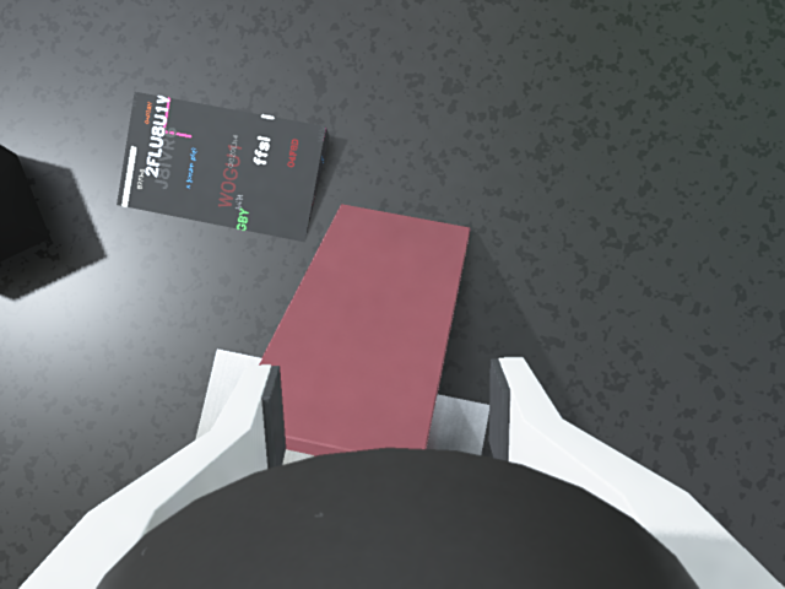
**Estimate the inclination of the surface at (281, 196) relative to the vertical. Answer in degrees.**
77 degrees

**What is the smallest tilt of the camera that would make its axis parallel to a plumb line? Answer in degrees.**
10 degrees

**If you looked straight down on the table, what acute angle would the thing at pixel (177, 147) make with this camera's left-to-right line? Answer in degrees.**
12 degrees

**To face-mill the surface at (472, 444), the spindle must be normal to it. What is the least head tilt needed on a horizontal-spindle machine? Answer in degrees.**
90 degrees

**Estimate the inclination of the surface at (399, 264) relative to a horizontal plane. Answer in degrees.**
46 degrees

